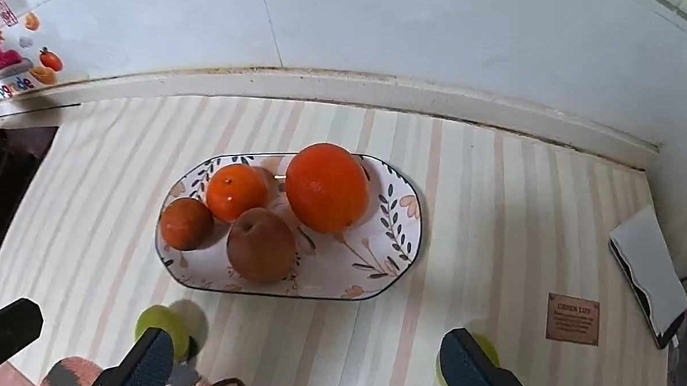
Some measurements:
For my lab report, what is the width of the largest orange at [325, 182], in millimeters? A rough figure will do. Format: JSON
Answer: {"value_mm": 74}
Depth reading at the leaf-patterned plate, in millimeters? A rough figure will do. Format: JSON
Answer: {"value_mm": 337}
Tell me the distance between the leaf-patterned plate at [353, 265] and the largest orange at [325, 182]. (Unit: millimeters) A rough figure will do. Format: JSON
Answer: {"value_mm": 87}
